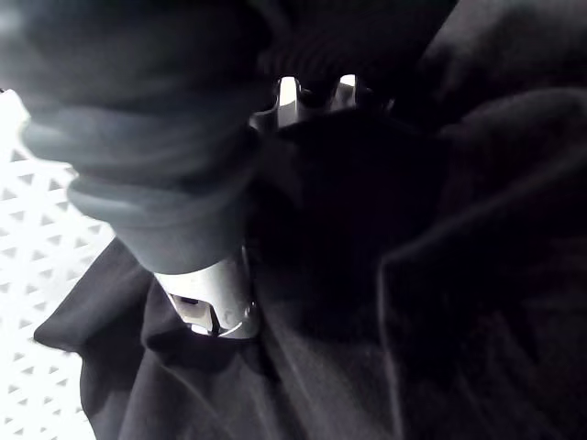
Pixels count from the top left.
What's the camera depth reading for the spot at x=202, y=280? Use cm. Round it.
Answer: Somewhere near 6 centimeters.
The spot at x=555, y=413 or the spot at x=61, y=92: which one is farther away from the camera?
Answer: The spot at x=555, y=413 sits farther back.
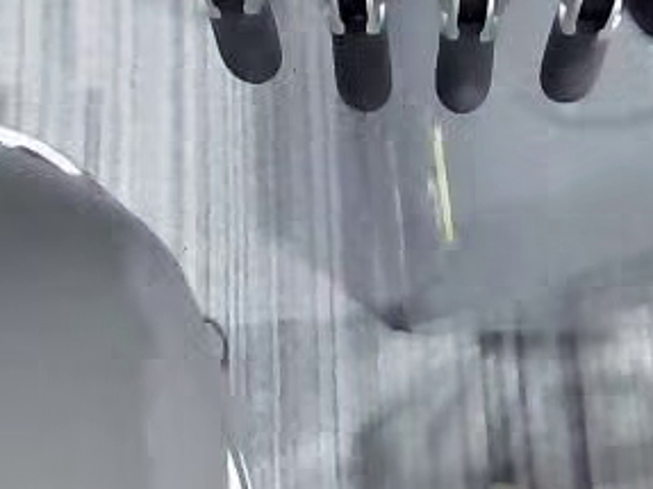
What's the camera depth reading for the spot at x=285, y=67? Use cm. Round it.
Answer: Somewhere near 62 centimeters.
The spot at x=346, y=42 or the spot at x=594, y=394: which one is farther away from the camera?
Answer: The spot at x=594, y=394 sits farther back.
